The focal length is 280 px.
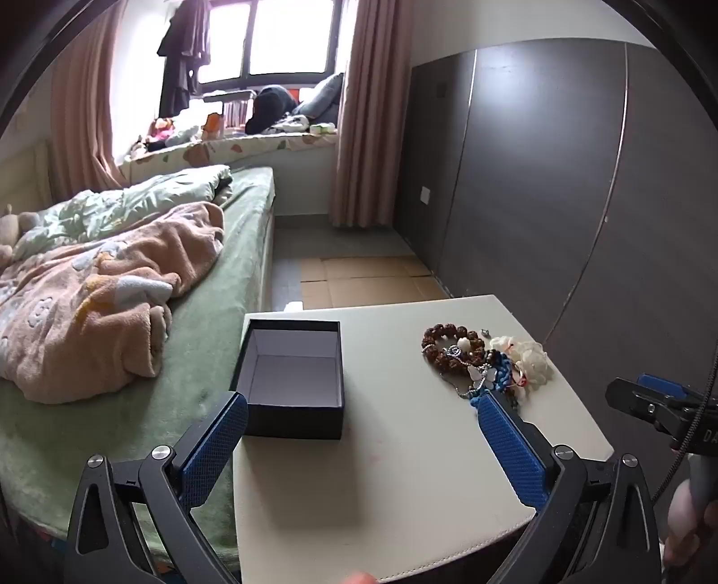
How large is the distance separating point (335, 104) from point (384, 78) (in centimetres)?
45.5

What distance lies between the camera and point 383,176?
157.6 cm

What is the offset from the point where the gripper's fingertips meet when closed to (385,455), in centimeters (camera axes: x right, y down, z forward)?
(2.3, 10.3, 11.0)

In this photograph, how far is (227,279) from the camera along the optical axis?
1.505ft

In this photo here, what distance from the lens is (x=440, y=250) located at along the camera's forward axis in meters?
1.303

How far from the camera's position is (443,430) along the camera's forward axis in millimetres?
266

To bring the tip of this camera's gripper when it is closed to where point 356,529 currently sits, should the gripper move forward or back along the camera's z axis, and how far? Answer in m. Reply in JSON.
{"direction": "forward", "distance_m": 0.048}

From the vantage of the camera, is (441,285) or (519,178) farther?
(441,285)

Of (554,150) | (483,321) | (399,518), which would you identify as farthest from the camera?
(554,150)

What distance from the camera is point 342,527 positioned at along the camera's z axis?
0.588 ft

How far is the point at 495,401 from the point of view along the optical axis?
95 mm

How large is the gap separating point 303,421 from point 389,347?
168mm

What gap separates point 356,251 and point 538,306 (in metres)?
1.046

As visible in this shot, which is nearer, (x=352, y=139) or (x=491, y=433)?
(x=491, y=433)

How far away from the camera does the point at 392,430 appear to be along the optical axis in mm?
264

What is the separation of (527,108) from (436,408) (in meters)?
0.942

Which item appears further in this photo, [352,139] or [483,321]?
[352,139]

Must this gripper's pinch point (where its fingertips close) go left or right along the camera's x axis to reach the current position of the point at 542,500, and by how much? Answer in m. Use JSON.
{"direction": "right", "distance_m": 0.051}

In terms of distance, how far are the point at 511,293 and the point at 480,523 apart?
82.9 centimetres

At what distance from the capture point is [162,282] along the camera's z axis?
340 mm

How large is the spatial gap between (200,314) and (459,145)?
1.182 meters

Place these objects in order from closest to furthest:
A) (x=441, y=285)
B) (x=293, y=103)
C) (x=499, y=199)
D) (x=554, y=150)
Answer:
(x=554, y=150)
(x=499, y=199)
(x=441, y=285)
(x=293, y=103)

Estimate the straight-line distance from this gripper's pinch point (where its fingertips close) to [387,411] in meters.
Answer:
0.170

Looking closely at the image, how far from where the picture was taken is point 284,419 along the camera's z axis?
0.721ft

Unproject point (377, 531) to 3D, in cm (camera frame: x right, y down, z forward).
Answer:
(1.3, 18.4, 17.8)

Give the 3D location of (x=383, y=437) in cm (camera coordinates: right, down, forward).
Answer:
(2.2, 12.5, 25.7)

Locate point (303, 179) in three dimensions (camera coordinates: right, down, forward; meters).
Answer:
(-0.368, -0.835, 1.580)
